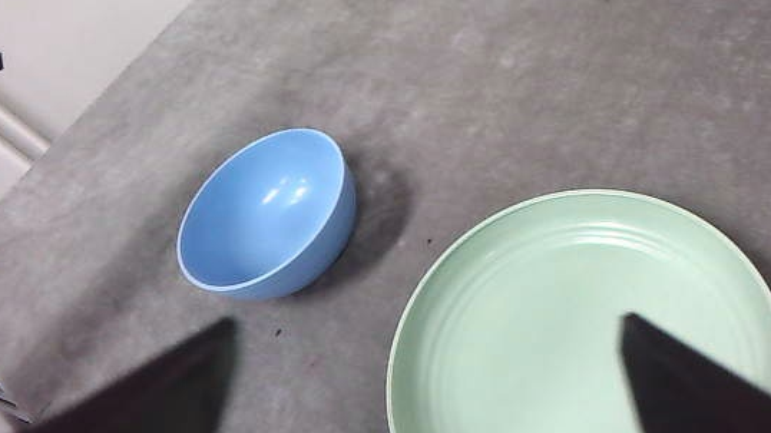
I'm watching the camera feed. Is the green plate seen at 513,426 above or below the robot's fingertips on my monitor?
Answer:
below
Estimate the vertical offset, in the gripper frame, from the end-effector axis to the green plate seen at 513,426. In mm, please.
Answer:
down 167 millimetres
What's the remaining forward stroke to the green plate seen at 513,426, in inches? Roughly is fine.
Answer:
approx. 6 inches
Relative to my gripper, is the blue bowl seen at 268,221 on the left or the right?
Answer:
left
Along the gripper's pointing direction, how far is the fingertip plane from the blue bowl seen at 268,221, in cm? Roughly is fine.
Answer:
approx. 35 centimetres
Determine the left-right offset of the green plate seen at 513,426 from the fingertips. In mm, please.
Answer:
right 43 millimetres
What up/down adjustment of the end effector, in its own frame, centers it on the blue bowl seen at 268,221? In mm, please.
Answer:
down 140 millimetres
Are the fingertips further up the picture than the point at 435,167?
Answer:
no
